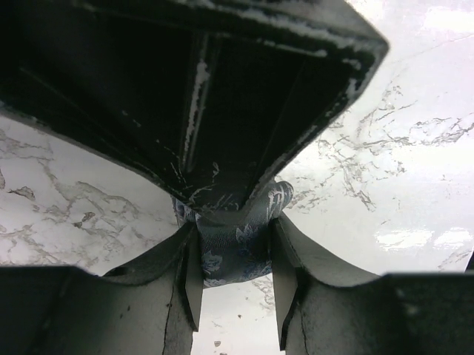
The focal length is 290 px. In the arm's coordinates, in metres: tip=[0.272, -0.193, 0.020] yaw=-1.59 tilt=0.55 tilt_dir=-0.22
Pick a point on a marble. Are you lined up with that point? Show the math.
Marble: at (384, 190)
Going straight down, the gripper lands at: (238, 214)
Gap right in the picture ≈ 0.093 m
Gap up in the picture ≈ 0.000 m
Picture right, in the arm's axes = (cos(yaw), sin(yaw)) = (cos(-1.59), sin(-1.59)) = (-0.019, -1.000)
Picture up, in the arm's axes = (-sin(yaw), cos(yaw)) = (1.000, -0.019)
Move = gap right × picture right + gap up × picture up = 0.093 × (-0.019, -1.000) + 0.000 × (1.000, -0.019) = (-0.002, -0.093) m
New position = tip + move = (0.272, -0.193) + (-0.002, -0.093) = (0.270, -0.286) m
Length of the move = √((-0.002)² + (-0.093)²) = 0.093 m
Lined up (within 0.02 m)? 0.093 ≥ 0.02, so no
